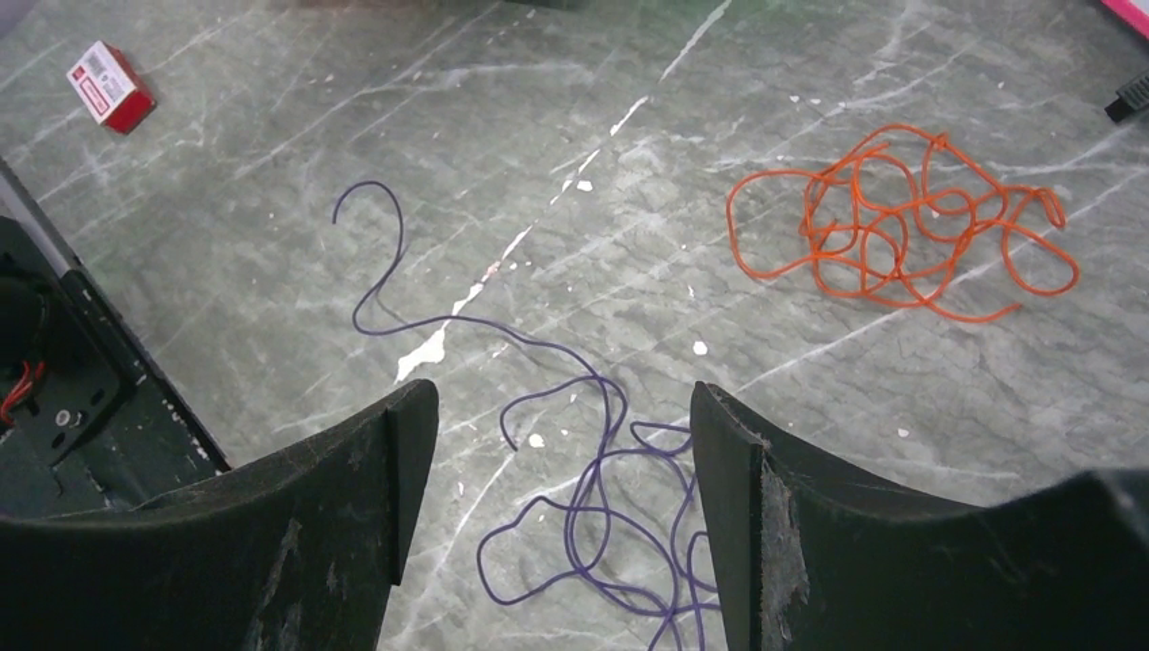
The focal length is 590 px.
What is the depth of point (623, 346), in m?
0.302
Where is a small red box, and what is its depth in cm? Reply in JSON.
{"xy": [109, 87], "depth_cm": 42.2}
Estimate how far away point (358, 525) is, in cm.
9.9
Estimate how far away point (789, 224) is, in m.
0.297
